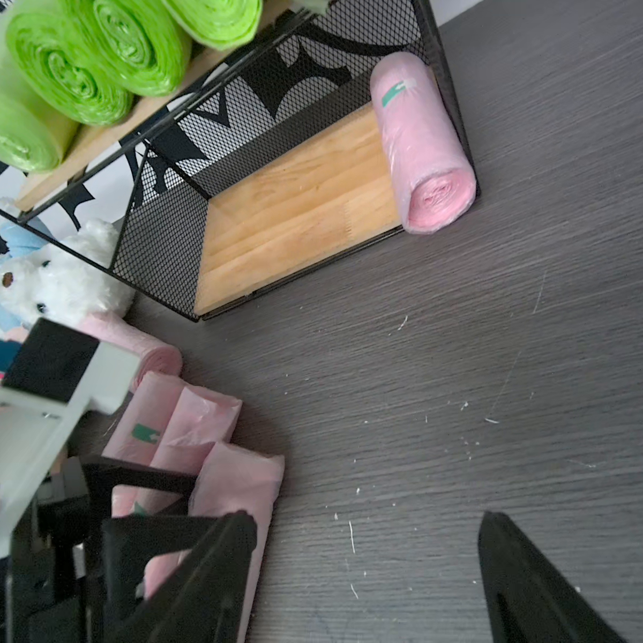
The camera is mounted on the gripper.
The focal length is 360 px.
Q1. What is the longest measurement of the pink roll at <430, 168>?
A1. The actual length of the pink roll at <430, 168> is close to 13.3 cm.

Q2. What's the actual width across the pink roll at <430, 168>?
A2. The real width of the pink roll at <430, 168> is roughly 5.1 cm.

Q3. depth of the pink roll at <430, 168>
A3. From the lens, the pink roll at <430, 168> is about 22.6 cm away.

